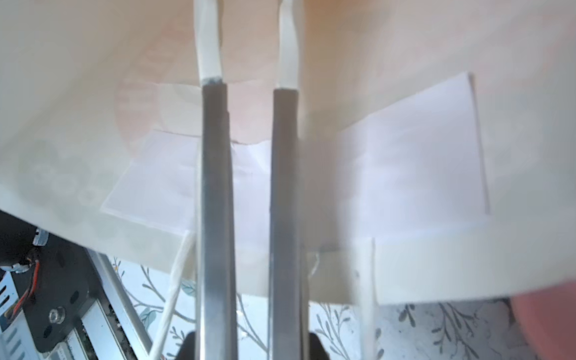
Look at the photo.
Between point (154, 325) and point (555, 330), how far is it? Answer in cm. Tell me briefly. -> The distance separating point (555, 330) and point (154, 325) is roughly 22.4 centimeters.
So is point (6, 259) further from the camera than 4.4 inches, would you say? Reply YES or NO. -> YES
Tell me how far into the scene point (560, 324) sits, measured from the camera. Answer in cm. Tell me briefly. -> Point (560, 324) appears at a camera distance of 16.2 centimeters.
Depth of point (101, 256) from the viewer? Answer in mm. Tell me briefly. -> Along the camera's viewing axis, point (101, 256) is 260 millimeters out.
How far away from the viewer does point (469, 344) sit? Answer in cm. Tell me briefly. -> The range from the camera to point (469, 344) is 17.3 centimeters.
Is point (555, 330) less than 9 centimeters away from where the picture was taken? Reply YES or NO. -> NO
